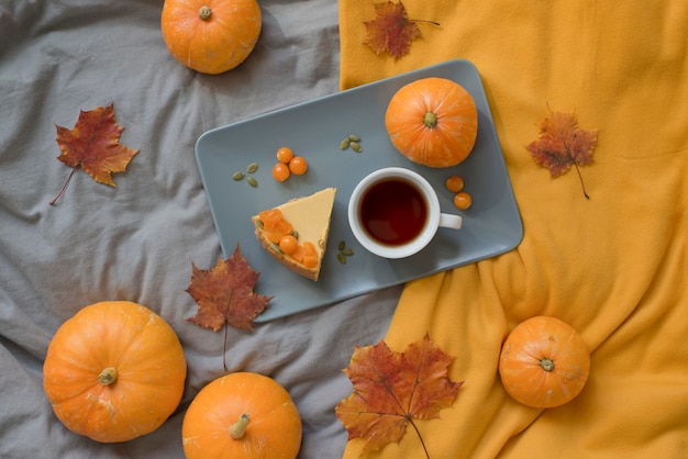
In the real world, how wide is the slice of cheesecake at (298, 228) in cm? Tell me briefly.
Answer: roughly 7.3 cm
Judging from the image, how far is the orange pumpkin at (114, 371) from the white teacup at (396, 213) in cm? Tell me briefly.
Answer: Around 31.2 cm.
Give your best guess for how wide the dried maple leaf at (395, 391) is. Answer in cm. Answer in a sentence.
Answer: My estimate is 12.5 cm.
